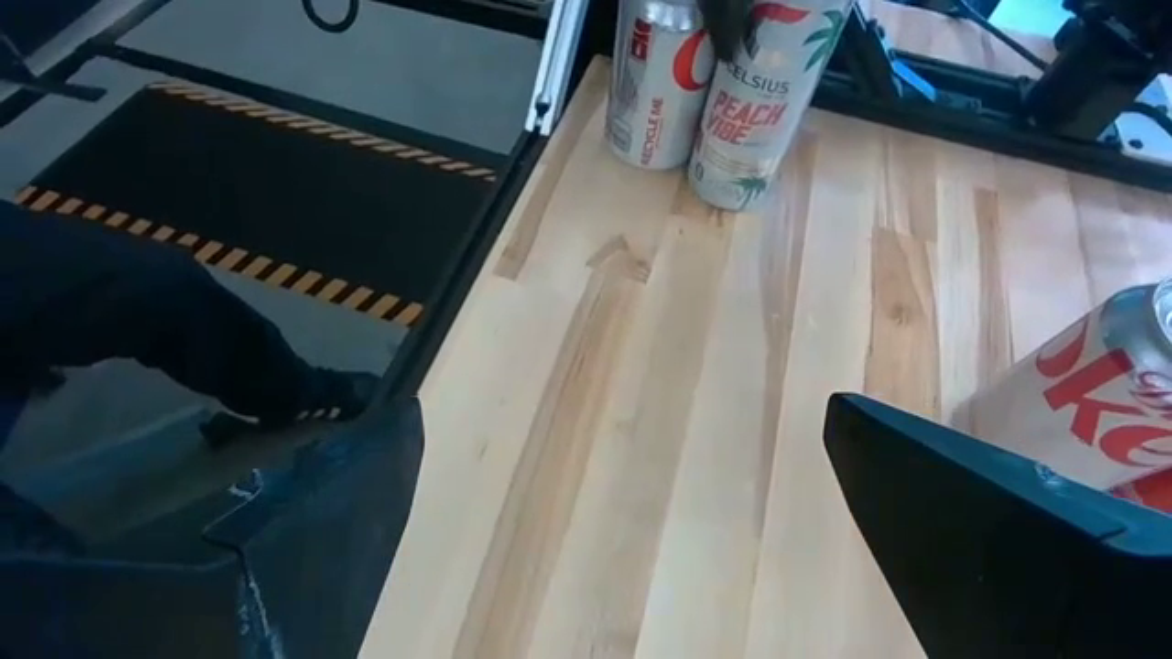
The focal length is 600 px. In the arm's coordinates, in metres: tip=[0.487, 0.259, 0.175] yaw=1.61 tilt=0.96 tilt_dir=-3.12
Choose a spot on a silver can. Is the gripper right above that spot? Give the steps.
Silver can: at (1075, 410)
Going straight down, the gripper lands at: (593, 607)
Gap right in the image: about 0.197 m
Gap up in the image: about 0.063 m
Image right, in the arm's axes = (cos(yaw), sin(yaw)) = (cos(1.61), sin(1.61)) = (-0.039, 0.999)
Image up, in the arm's axes = (-sin(yaw), cos(yaw)) = (-0.999, -0.039)
Move = gap right * image right + gap up * image up = 0.197 * (-0.039, 0.999) + 0.063 * (-0.999, -0.039) = (-0.071, 0.194) m
Goal = tip + move = (0.487, 0.259) + (-0.071, 0.194) = (0.416, 0.453) m
Length of the move = sqrt((-0.071)^2 + 0.194^2) = 0.207 m
Lined up (within 0.02 m)? 0.207 >= 0.02, so no
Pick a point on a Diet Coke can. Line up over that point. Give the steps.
Diet Coke can: at (661, 72)
Going straight down, the gripper lands at: (593, 607)
Gap right in the image: about 0.038 m
Gap up in the image: about 0.273 m
Image right, in the arm's axes = (cos(yaw), sin(yaw)) = (cos(1.61), sin(1.61)) = (-0.039, 0.999)
Image up, in the arm's axes = (-sin(yaw), cos(yaw)) = (-0.999, -0.039)
Move = gap right * image right + gap up * image up = 0.038 * (-0.039, 0.999) + 0.273 * (-0.999, -0.039) = (-0.274, 0.027) m
Goal = tip + move = (0.487, 0.259) + (-0.274, 0.027) = (0.213, 0.286) m
Length of the move = sqrt((-0.274)^2 + 0.027^2) = 0.275 m
Already lined up (within 0.02 m)? 0.275 >= 0.02, so no
